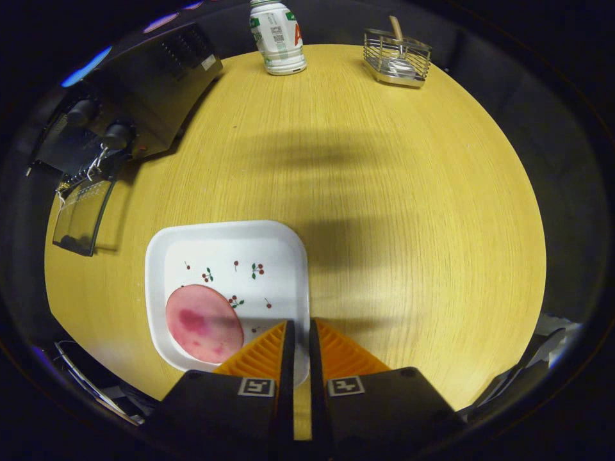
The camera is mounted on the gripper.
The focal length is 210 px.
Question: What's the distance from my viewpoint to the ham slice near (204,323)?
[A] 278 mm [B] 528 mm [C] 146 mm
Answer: C

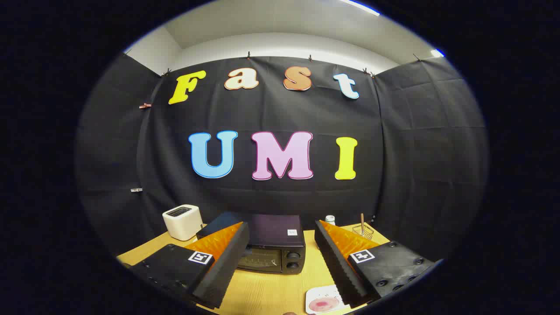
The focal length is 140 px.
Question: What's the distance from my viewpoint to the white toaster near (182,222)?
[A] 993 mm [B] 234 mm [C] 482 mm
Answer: C

